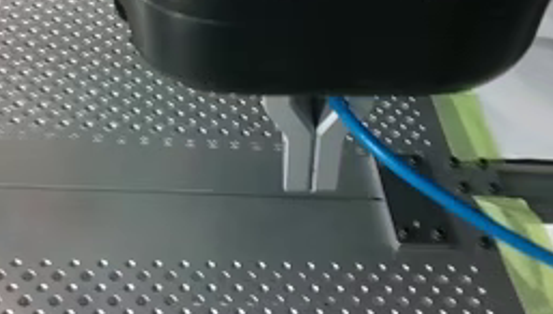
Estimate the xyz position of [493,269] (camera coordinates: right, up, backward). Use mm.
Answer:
(182, -95, -557)

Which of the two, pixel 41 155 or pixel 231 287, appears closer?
pixel 231 287

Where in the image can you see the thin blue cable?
(489,229)

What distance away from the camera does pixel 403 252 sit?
54.8 centimetres

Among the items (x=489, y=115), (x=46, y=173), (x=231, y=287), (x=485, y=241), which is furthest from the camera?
(x=489, y=115)

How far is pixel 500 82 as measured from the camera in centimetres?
73.1

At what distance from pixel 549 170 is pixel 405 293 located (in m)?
0.24

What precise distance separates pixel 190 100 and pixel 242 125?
0.184 ft

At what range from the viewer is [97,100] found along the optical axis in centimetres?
59.2

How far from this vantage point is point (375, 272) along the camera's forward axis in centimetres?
52.9

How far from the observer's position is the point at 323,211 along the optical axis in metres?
0.56

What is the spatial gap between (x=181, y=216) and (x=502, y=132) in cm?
34.9

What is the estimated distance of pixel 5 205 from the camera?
0.50 metres

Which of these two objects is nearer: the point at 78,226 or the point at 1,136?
the point at 78,226

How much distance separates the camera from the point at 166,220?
0.52 metres

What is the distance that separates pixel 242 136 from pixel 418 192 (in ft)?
0.55

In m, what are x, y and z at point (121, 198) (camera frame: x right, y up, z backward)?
(-0.125, -0.034, -0.526)

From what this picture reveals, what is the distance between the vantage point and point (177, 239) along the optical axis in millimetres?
512
